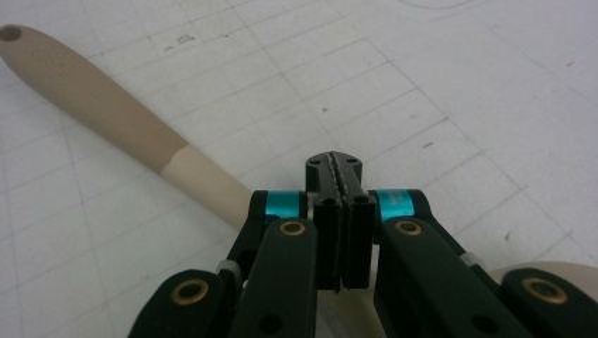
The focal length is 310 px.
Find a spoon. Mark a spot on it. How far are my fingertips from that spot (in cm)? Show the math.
Where the fingertips would meet: at (323, 186), depth ≈ 11.2 cm
Spoon: at (106, 111), depth ≈ 12.1 cm
Ahead = object depth − fingertip depth = 12.1 − 11.2 = 0.9 cm
Right of the fingertips ≈ -8.5 cm
Down from the fingertips ≈ -2.9 cm
Straight-line distance = √(ahead² + right² + down²) = √(0.9² + (-8.5)² + (-2.9)²) = 9.0 cm
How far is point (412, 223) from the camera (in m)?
0.069
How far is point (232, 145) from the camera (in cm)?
12.2
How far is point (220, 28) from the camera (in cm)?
15.7
